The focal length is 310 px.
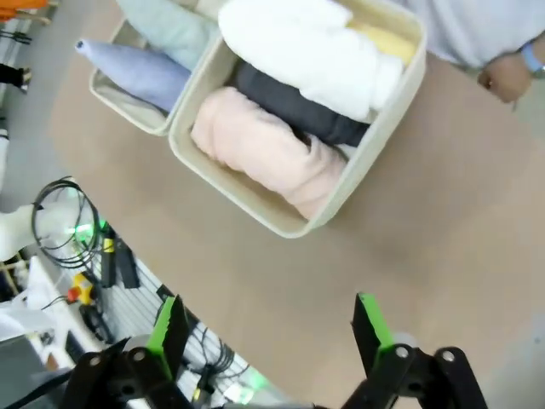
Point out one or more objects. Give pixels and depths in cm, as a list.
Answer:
- white roll (311, 47): 28.4 cm

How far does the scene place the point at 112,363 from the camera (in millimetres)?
86

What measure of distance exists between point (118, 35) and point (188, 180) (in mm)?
290

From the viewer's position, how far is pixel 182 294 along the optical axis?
1.859 ft

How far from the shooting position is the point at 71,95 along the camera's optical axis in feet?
2.194

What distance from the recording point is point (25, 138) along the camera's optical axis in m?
2.356

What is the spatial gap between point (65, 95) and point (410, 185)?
85.8 centimetres

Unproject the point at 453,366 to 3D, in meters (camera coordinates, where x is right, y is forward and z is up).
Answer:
(0.057, 0.077, -0.049)

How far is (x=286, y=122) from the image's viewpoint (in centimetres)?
39.3

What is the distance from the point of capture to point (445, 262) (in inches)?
15.26

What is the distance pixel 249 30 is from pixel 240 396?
2.518 feet

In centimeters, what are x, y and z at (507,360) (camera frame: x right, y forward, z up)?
(38.1, 35.3, -24.3)

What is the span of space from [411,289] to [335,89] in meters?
0.299

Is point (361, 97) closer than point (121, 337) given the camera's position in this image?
Yes

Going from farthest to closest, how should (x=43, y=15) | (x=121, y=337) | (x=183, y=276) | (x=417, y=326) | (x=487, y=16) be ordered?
(x=43, y=15)
(x=121, y=337)
(x=183, y=276)
(x=417, y=326)
(x=487, y=16)

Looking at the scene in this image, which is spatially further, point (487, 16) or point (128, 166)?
point (128, 166)

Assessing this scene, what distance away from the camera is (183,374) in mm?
777

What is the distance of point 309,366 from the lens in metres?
0.483
